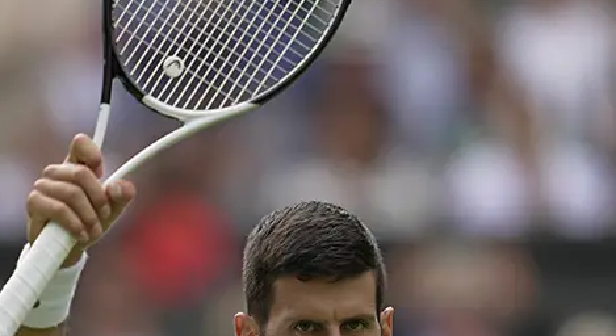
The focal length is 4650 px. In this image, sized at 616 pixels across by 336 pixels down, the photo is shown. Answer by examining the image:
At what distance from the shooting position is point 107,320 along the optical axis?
16.2m

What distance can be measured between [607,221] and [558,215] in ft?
0.99

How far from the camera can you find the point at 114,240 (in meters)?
17.4

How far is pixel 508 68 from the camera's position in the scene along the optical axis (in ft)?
62.7

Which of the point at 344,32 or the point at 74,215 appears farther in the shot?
the point at 344,32

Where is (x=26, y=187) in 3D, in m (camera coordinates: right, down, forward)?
(-1.08, 0.07, 17.81)

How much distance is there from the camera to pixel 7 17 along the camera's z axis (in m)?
18.7

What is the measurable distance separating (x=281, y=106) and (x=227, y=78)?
1059cm

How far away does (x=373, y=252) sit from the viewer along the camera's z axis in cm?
676

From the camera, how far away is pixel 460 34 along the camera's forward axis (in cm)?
1919

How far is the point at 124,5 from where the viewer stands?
27.5 feet

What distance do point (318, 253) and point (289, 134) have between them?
38.4 ft

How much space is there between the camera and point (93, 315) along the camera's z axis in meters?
16.2

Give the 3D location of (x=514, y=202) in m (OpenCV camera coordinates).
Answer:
(0.80, 0.14, 18.10)

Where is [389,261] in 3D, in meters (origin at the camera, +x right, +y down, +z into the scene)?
(0.30, 0.34, 16.99)

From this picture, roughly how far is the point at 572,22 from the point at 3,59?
253 cm

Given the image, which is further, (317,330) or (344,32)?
(344,32)

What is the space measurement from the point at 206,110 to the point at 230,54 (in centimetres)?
31

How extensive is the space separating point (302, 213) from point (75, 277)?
1.23ft

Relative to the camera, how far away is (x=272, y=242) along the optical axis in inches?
265

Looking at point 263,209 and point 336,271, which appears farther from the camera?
point 263,209
